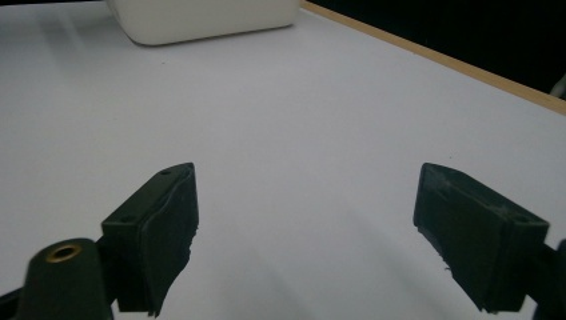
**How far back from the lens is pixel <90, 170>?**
It's about 19.3 centimeters away.

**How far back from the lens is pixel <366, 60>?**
It's about 36.2 centimeters away.

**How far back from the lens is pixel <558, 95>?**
It's about 123.1 centimeters away.

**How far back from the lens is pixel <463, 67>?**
It's about 40.8 centimeters away.

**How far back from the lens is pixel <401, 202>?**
It's about 19.0 centimeters away.

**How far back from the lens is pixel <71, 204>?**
It's about 17.2 centimeters away.

